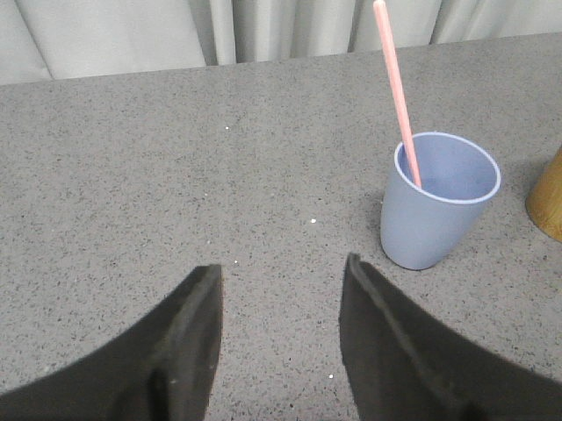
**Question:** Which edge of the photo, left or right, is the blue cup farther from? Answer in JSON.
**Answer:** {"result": "left"}

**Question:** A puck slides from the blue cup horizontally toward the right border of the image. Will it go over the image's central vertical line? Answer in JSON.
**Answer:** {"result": "no"}

